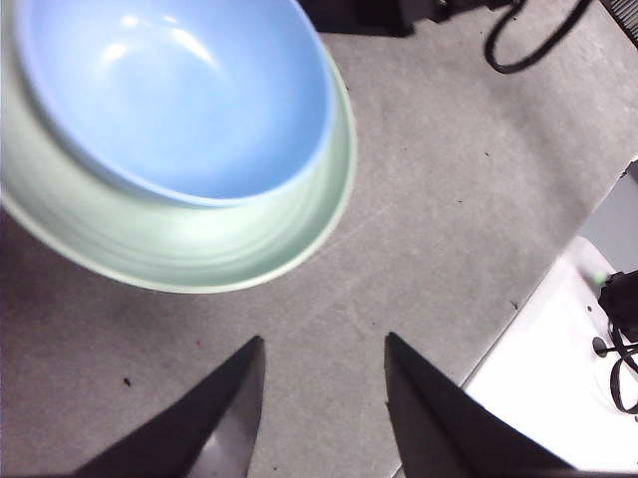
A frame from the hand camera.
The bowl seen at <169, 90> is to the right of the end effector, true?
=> no
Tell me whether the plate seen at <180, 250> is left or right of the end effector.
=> Pretty sure it's left.
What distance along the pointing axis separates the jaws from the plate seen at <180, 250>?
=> Approximately 0.102 m.
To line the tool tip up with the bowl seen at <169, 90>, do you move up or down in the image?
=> Up in the wrist-cam view.
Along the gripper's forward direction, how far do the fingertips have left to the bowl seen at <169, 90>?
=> Looks like 0.160 m.
